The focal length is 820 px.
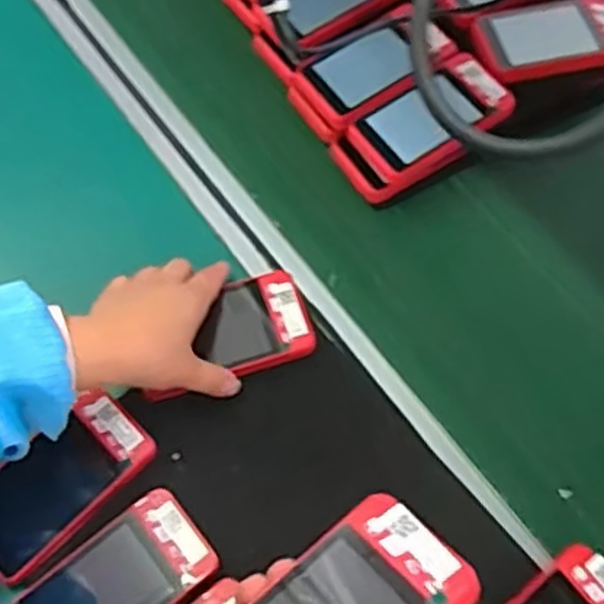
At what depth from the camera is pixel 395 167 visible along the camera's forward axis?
0.614 m

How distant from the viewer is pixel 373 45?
0.629 meters

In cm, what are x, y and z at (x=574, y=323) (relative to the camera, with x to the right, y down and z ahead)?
(21.3, 1.6, 65.3)

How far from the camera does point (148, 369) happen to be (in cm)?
48.6

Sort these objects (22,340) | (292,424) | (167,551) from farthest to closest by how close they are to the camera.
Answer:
(292,424), (167,551), (22,340)

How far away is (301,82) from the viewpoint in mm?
646

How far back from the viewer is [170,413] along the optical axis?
55.4 cm

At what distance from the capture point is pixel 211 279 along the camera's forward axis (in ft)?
1.842

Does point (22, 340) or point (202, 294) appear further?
point (202, 294)

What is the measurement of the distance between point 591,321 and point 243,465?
0.299m

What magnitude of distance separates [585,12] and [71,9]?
1.444ft

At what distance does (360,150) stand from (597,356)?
0.791ft

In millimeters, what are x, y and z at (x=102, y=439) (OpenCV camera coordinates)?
(-128, 88, 526)

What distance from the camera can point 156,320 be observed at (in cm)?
48.9

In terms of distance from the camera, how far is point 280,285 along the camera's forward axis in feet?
1.883

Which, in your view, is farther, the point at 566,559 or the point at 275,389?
the point at 275,389

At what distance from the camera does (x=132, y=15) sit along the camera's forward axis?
839 millimetres

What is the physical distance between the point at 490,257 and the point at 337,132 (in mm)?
158

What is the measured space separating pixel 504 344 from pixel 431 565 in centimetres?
32.7

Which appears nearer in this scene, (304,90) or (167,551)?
(167,551)

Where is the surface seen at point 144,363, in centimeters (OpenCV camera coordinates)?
(-9.2, 3.6, 47.9)

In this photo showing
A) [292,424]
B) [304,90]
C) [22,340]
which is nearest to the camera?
[22,340]

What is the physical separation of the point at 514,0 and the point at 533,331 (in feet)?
0.893
